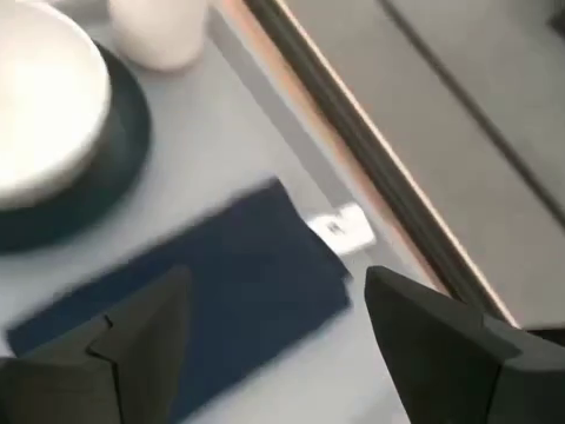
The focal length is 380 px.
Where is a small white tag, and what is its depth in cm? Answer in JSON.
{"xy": [341, 230], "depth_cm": 32.4}
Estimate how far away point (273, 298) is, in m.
0.285
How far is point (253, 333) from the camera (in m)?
0.273
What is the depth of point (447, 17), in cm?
187.8
